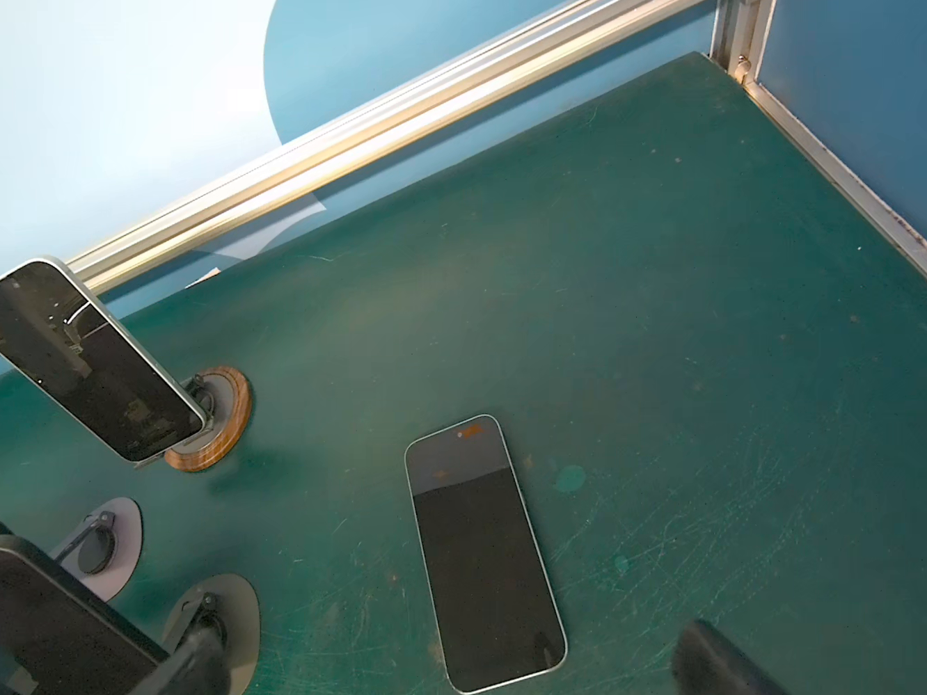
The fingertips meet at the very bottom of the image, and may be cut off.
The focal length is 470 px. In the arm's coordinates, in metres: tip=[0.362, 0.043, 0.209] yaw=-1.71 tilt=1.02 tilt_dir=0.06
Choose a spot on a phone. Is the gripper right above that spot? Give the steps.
Phone: at (500, 627)
Spot straight below the gripper: (549, 663)
Error right in the image ≈ -0.026 m
Error up in the image ≈ 0.017 m
Image right, in the arm's axes = (cos(yaw), sin(yaw)) = (cos(-1.71), sin(-1.71)) = (-0.139, -0.990)
Image up, in the arm's axes = (-sin(yaw), cos(yaw)) = (0.990, -0.139)
Move = error right × image right + error up × image up = -0.026 × (-0.139, -0.990) + 0.017 × (0.990, -0.139) = (0.020, 0.023) m
New position = tip + move = (0.362, 0.043) + (0.020, 0.023) = (0.382, 0.066) m
Distance to move = √(0.020² + 0.023²) = 0.030 m
Lined up (within 0.02 m)? 0.030 ≥ 0.02, so no
